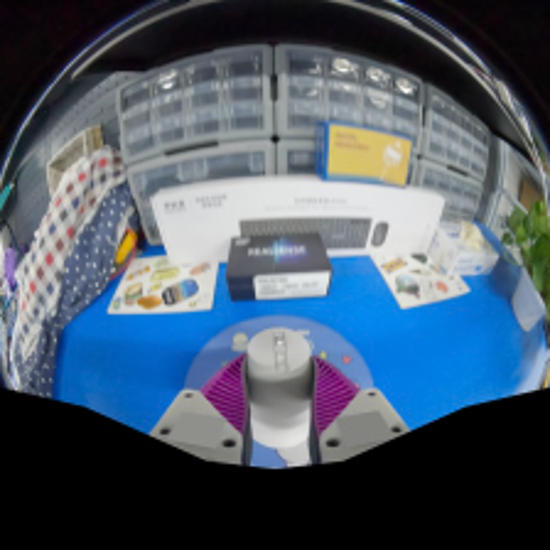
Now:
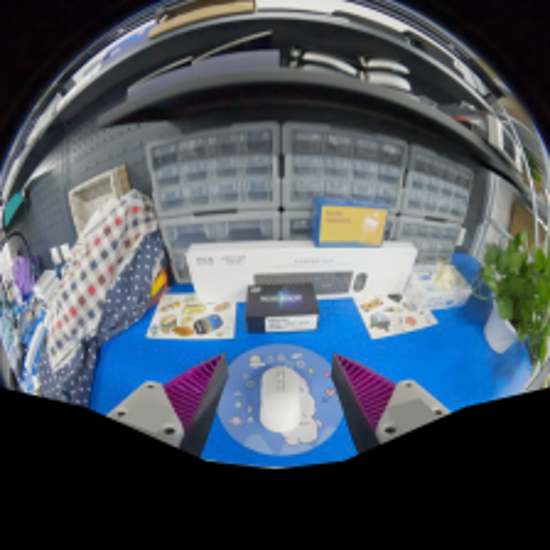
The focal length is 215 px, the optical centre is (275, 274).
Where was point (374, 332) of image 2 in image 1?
[402, 299]
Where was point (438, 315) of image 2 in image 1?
[469, 282]
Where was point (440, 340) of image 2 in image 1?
[475, 311]
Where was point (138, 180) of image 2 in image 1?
[113, 137]
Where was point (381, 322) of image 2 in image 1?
[410, 287]
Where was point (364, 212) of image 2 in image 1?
[384, 139]
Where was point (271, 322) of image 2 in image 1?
[263, 284]
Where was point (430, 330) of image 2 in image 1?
[464, 299]
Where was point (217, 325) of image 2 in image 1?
[191, 292]
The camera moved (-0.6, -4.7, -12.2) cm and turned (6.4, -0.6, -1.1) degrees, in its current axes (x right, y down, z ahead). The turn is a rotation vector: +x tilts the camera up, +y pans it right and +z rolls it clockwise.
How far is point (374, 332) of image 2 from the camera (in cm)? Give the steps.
Match in image 1: (402, 299)
Lens distortion: too large to triangulate
Depth ≈ 41.4 cm
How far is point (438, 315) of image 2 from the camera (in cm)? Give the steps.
Match in image 1: (469, 282)
Lens distortion: too large to triangulate
Depth ≈ 43.2 cm
